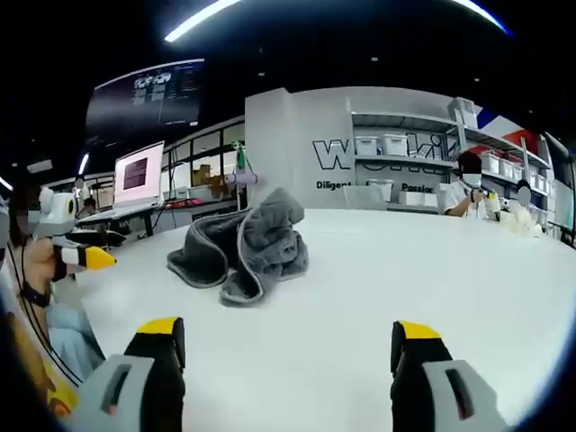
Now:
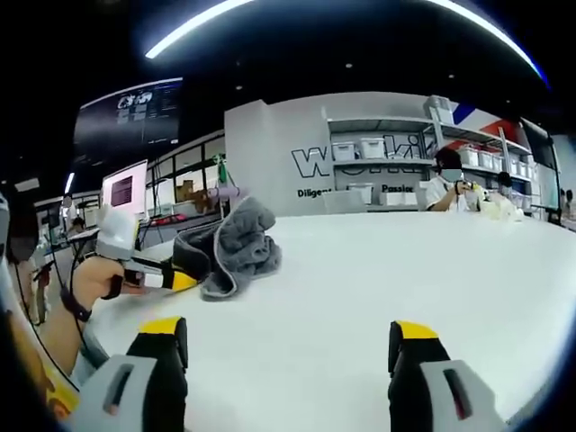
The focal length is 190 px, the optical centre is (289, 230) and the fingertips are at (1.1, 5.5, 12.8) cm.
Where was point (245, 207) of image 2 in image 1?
[274, 199]
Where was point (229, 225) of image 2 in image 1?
[255, 218]
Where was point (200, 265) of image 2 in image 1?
[217, 262]
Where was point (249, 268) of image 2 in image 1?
[276, 268]
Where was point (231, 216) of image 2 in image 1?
[258, 208]
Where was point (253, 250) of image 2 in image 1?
[282, 248]
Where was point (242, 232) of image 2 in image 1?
[270, 227]
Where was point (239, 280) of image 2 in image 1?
[265, 282]
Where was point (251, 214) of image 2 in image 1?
[281, 208]
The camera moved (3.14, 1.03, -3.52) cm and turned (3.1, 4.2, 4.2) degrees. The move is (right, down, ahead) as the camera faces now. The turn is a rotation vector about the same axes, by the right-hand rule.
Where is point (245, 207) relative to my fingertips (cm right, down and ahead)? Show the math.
Same point in image 1: (274, 199)
Lens distortion: too large to triangulate
Depth by eye ~ 34.2 cm
Right of the camera ~ -8.2 cm
Down from the camera ~ -4.3 cm
Offset = (right, down, depth) - fingertips = (-8.2, -4.3, 34.2) - (1.1, 5.5, 12.8) = (-9.3, -9.8, 21.4) cm
Between the fingers? no
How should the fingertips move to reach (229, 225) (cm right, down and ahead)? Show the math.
Same point in image 1: (255, 218)
Lens distortion: too large to triangulate
Depth by eye ~ 31.6 cm
Right of the camera ~ -10.4 cm
Down from the camera ~ -0.9 cm
Offset = (right, down, depth) - fingertips = (-10.4, -0.9, 31.6) - (1.1, 5.5, 12.8) = (-11.5, -6.4, 18.8) cm
Between the fingers? no
